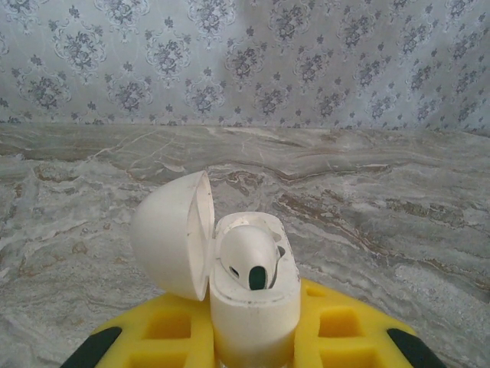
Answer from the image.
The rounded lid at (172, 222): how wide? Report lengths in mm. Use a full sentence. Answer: To fit around the rounded lid at (172, 222), the fingers should spread 18 millimeters.
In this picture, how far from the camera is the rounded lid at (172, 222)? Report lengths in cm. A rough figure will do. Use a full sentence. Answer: From the lens, the rounded lid at (172, 222) is about 6 centimeters away.
